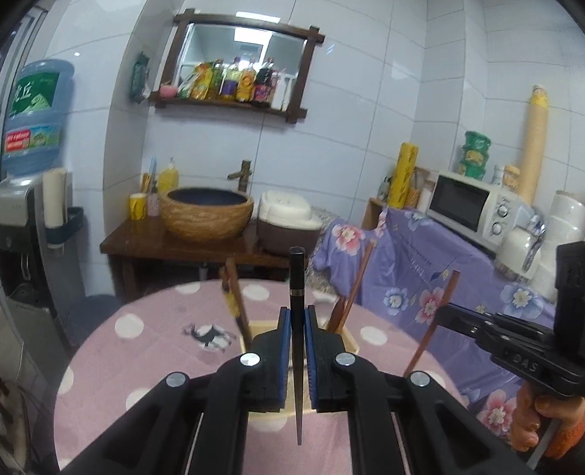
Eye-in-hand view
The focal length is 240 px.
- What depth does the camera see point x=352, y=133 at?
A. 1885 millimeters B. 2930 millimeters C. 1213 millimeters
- C
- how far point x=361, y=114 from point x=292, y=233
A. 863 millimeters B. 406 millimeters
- A
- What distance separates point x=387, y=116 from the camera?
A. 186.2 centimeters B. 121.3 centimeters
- B
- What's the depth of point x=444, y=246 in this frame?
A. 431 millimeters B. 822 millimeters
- B
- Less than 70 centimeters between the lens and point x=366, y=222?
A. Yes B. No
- B
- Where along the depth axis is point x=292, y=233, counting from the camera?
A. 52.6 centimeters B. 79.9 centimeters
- B
